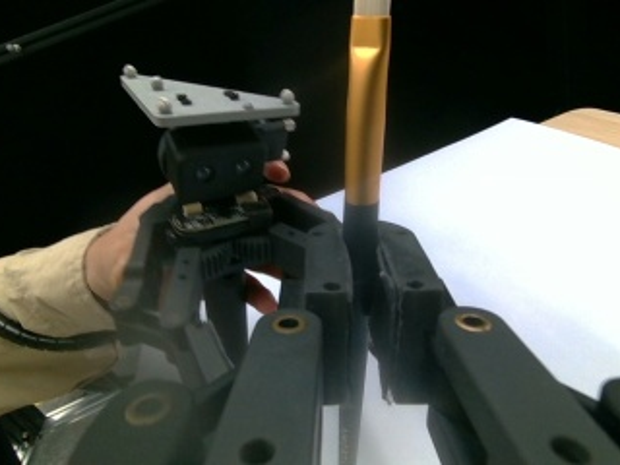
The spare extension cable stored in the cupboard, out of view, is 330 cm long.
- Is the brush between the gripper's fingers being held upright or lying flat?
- Held upright
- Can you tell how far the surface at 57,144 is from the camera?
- 41.0 inches.
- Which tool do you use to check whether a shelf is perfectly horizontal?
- A spirit level
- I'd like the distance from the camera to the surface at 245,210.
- 8.2 inches.
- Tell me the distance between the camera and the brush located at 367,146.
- 3.5 inches.
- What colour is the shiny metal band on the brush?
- Gold
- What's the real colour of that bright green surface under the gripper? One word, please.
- White
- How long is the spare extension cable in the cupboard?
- The spare extension cable is 330 cm long.
